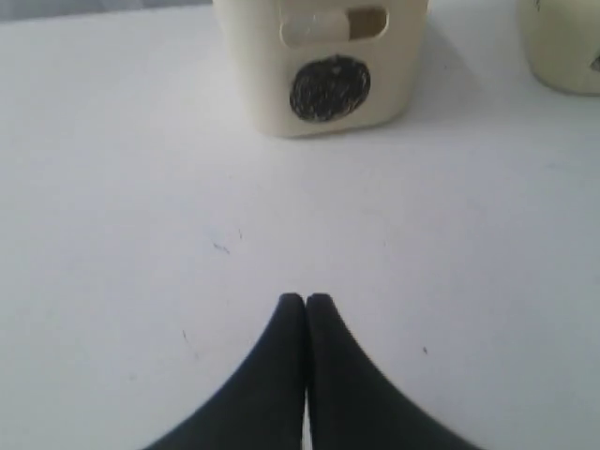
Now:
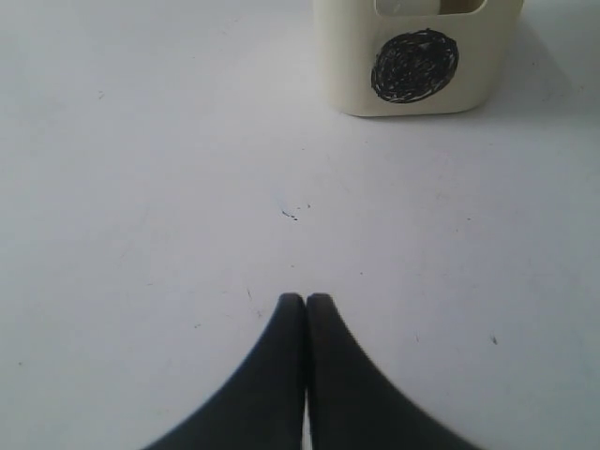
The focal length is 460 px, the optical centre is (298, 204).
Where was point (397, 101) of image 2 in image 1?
[319, 121]
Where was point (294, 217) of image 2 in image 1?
[228, 251]
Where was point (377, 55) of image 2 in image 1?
[292, 83]
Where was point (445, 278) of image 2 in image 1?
[372, 297]
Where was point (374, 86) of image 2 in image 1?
[294, 110]
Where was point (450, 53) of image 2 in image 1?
[362, 75]
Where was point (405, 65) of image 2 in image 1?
[321, 88]
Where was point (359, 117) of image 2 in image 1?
[285, 138]
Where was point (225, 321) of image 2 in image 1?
[164, 368]
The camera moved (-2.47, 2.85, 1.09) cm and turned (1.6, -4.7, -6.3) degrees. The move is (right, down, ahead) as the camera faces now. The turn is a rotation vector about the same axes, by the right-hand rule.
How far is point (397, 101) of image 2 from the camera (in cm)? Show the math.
In image 1: (319, 121)
Lens distortion: small
Corrected for the turn = (319, 121) rotated by (-1.6, 4.7, 6.3) degrees = (365, 138)
Disparity in y = 138 - 101 = 37 px
Pixels from centre = 138 - 204 = -66 px
Depth = (focal length × move down - pixels from centre × move ahead) / disparity = (460 × 2.85 - (-66) × 1.09) / 37 = (1311 - (-71.94)) / 37 = 1382.94 / 37 = 37.4 cm
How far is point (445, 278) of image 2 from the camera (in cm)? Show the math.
In image 1: (372, 297)
Lens distortion: small
Corrected for the turn = (372, 297) rotated by (-1.6, 4.7, 6.3) degrees = (400, 322)
Disparity in x = 400 - 445 = -45 px
Pixels from centre = 400 - 298 = 102 px
Depth = (focal length × move right - pixels from centre × move ahead) / disparity = (460 × (-2.47) - 102 × 1.09) / (-45) = (-1136.2 - 111.18) / (-45) = -1247.38 / (-45) = 27.7 cm
